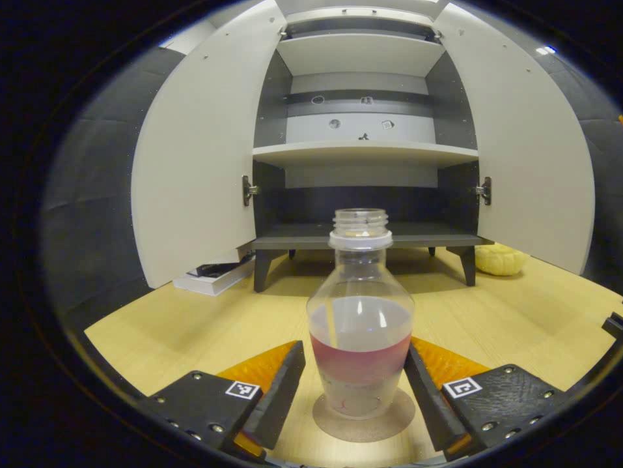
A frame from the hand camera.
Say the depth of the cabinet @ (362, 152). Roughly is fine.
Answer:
Roughly 15 in.
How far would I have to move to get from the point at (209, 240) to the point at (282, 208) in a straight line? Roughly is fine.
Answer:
Just about 13 in.
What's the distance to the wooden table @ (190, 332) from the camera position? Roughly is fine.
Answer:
12 in or so.
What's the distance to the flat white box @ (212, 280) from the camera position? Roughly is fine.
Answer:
Roughly 18 in from the viewpoint.
